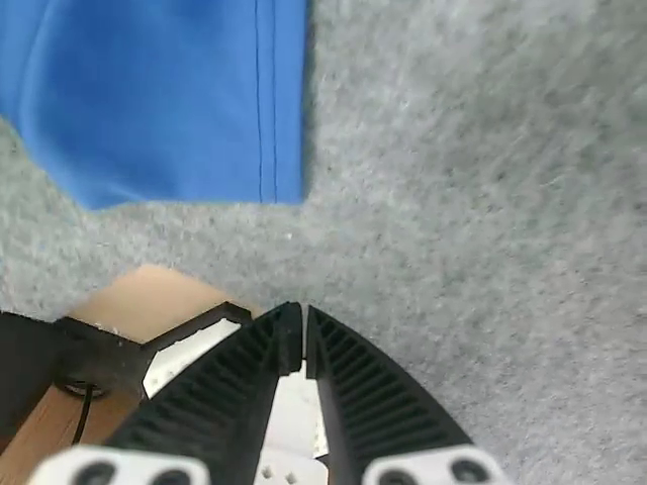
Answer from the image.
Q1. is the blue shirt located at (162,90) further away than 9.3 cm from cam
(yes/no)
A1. Yes.

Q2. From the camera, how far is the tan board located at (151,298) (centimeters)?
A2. 22.4 cm or so.

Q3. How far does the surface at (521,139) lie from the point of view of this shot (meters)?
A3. Its depth is about 0.169 m.

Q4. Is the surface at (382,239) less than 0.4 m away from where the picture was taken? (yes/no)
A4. Yes.

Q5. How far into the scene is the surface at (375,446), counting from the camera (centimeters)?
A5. It's 8.2 cm away.

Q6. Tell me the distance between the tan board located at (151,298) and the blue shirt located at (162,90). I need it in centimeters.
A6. Approximately 10.4 cm.

